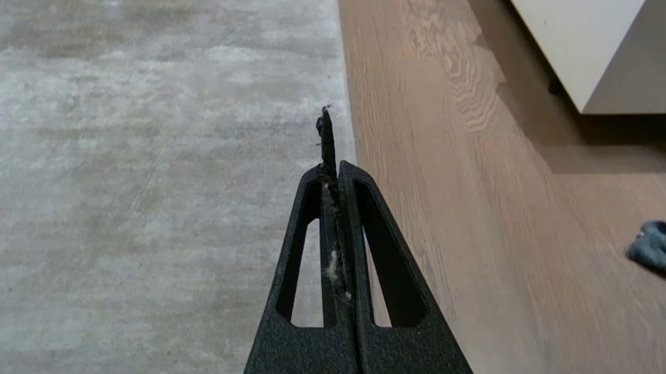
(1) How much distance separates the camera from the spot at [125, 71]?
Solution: 1252 mm
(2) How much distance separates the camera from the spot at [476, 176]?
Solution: 1070 mm
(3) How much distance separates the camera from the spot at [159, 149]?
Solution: 1064 mm
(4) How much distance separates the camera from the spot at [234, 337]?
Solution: 780 mm
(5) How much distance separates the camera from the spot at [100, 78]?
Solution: 1227 mm
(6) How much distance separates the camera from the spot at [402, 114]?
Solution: 1198 mm
